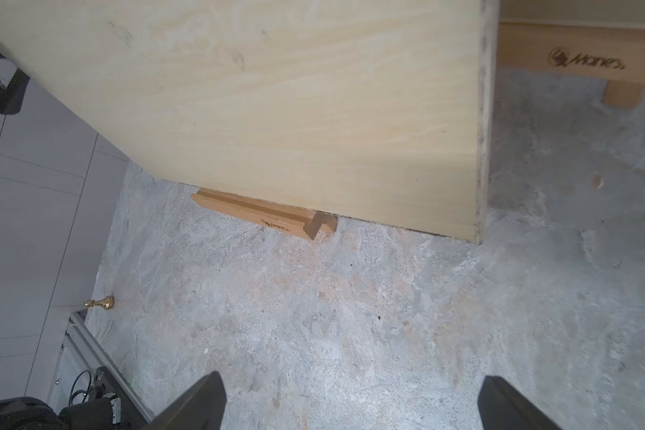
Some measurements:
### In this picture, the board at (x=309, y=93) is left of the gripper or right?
left

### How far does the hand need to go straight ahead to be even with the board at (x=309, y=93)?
about 0.083 meters

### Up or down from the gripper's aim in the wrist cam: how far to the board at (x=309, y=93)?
up 0.085 meters

